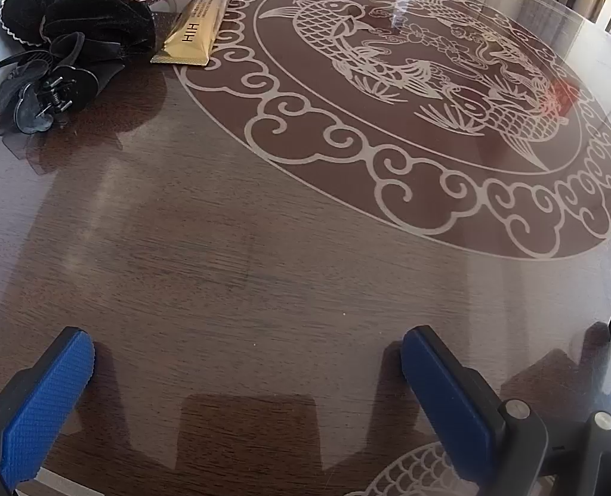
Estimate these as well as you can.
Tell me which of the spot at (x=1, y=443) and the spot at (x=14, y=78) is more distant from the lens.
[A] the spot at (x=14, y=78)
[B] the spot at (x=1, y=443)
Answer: A
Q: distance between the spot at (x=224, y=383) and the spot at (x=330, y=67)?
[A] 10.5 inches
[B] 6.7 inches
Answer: B
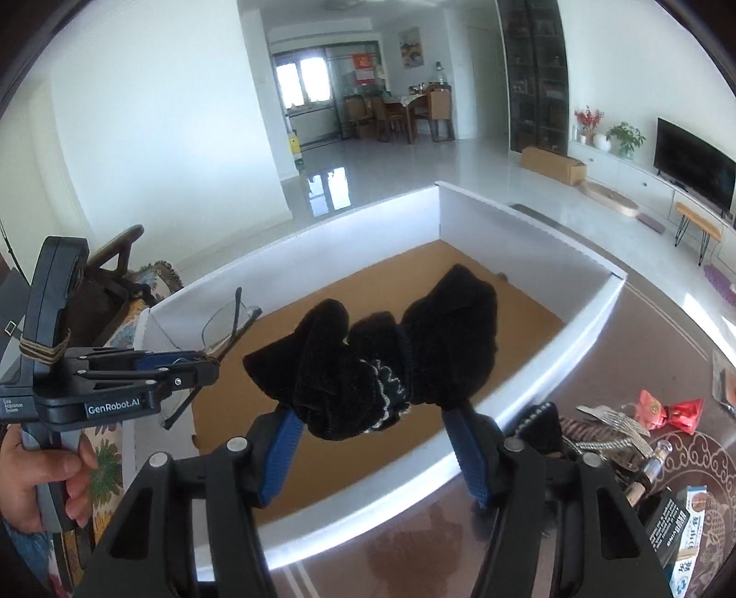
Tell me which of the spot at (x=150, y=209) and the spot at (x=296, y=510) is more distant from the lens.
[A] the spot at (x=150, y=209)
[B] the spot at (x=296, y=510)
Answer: A
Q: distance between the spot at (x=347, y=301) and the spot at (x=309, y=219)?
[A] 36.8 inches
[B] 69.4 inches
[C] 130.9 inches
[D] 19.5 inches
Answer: B
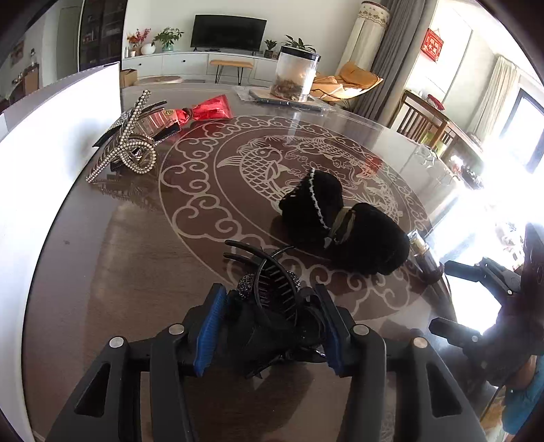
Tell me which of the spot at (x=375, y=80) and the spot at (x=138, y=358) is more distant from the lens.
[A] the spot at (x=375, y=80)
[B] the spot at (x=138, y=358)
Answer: A
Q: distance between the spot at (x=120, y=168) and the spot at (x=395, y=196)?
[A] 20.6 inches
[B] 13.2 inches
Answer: B
